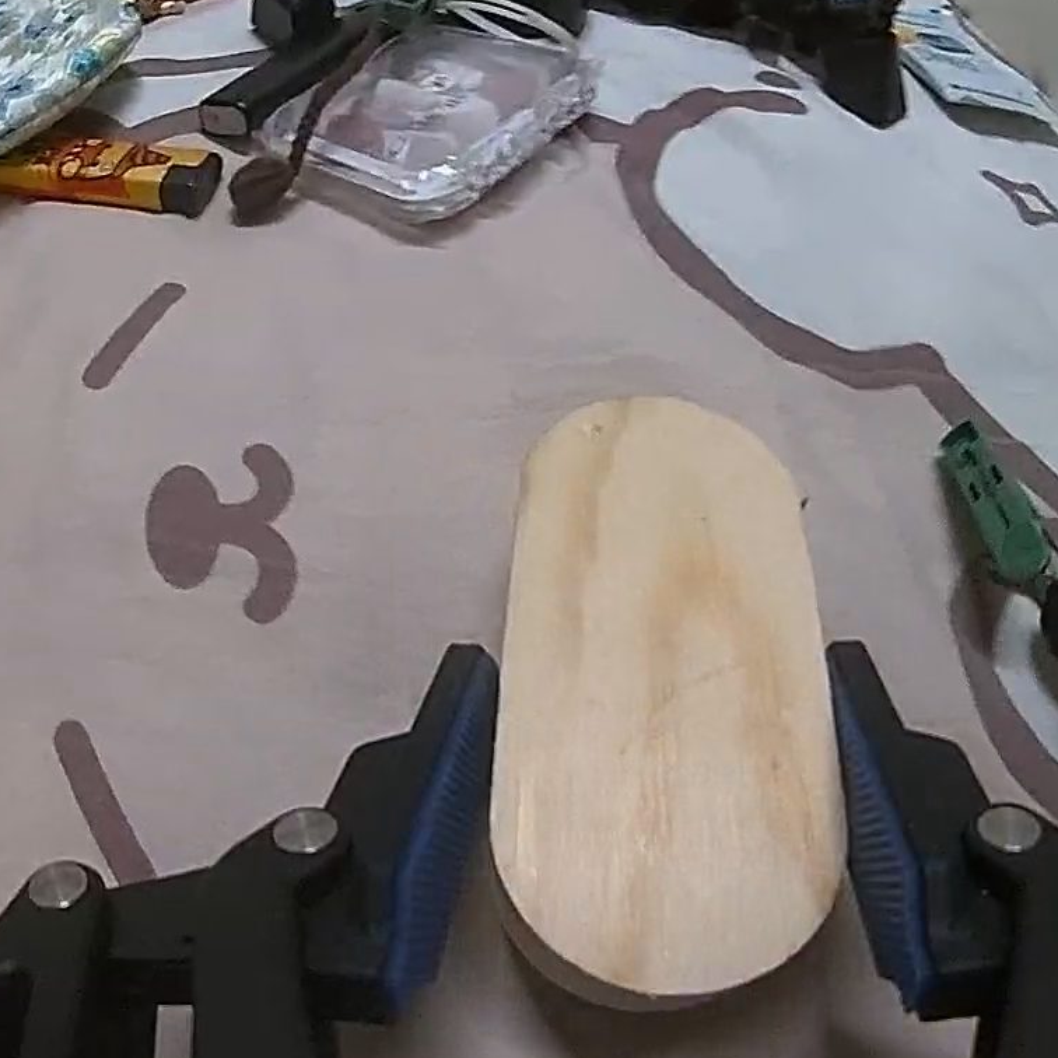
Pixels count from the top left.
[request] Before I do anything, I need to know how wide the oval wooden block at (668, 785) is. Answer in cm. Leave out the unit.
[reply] 4.1
